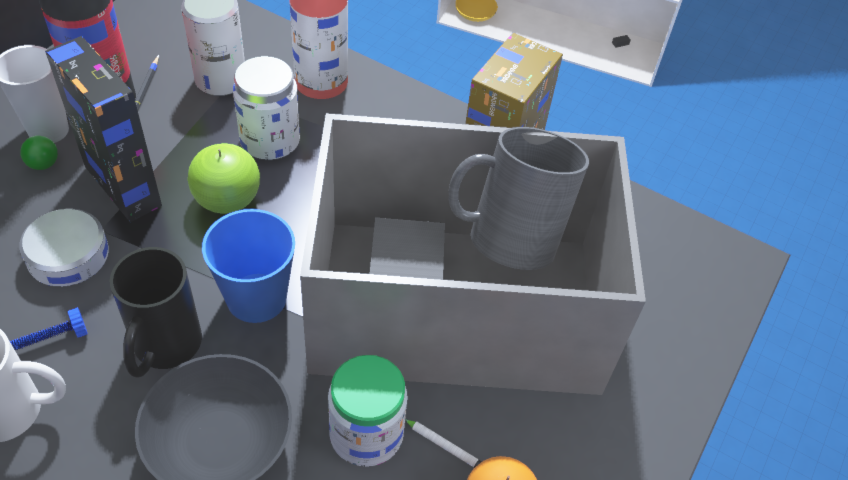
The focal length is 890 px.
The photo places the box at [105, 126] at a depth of 885 millimetres.
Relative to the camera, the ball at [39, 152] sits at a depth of 1012 millimetres.
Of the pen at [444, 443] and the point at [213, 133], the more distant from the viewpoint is the point at [213, 133].
